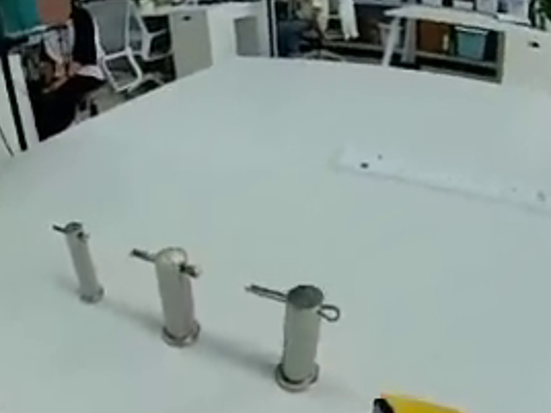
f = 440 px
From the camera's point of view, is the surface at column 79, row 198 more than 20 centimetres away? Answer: Yes.
